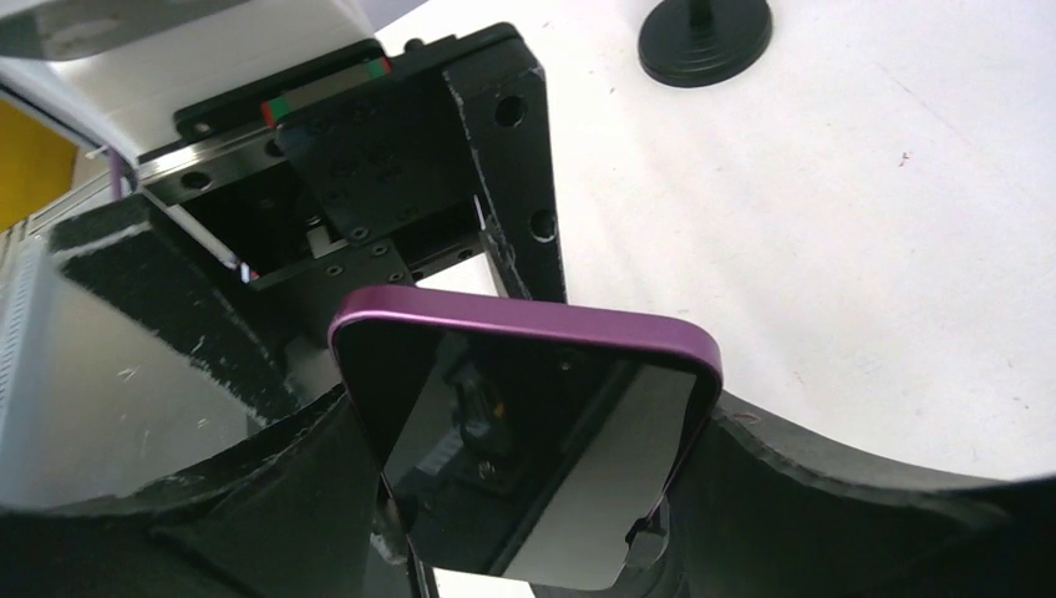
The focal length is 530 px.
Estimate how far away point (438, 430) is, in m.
0.111
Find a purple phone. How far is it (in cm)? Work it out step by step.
Position in the image: (533, 404)
Endpoints: (361, 420), (680, 460)
Size in pixels = √((680 − 361)² + (460 − 420)²) = 321 px
True size ≈ 6.7 cm
Depth = focal length × true size ÷ size in pixels = 530 × 6.7 ÷ 321 = 11.1 cm
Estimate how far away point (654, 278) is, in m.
0.389
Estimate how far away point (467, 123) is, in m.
0.119
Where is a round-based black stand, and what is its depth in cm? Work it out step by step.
Position in the image: (705, 36)
Endpoints: (639, 43), (767, 43)
Size in pixels = 767 − 639 = 128 px
True size ≈ 10.8 cm
Depth = focal length × true size ÷ size in pixels = 530 × 10.8 ÷ 128 = 44.7 cm
